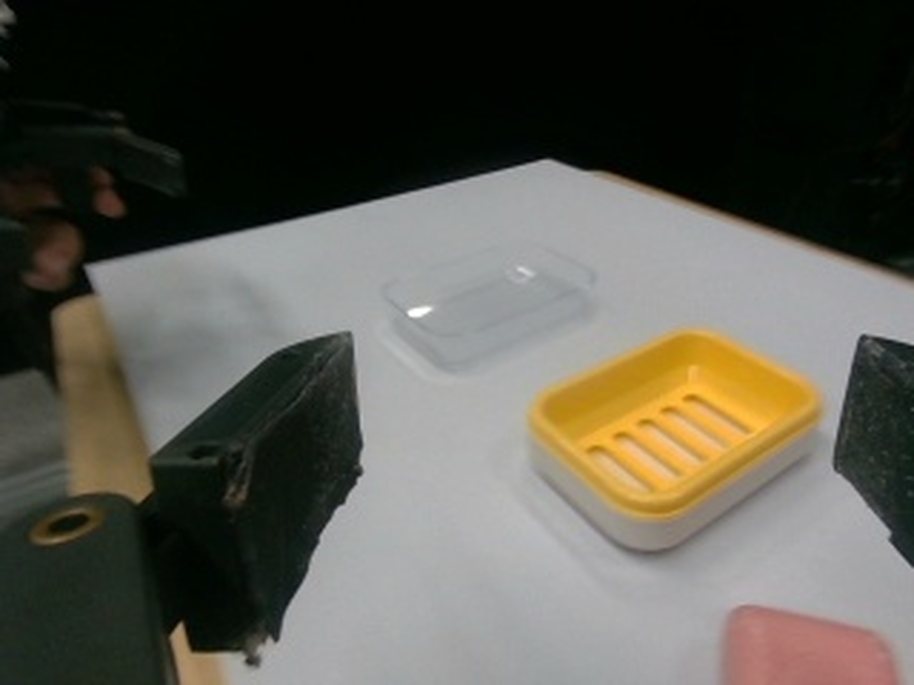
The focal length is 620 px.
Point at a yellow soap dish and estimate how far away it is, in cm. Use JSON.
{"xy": [669, 429], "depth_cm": 32.3}
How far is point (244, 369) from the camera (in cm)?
40.2
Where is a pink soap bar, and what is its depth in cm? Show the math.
Location: (786, 649)
Endpoints: (724, 645), (886, 645)
Size in the image = 886 - 724 = 162 px
Physical size: about 5.2 cm
Depth = focal length * physical size / size in the image = 620 * 5.2 / 162 = 19.9 cm
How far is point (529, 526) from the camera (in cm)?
28.3
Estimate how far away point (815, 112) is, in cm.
176.3
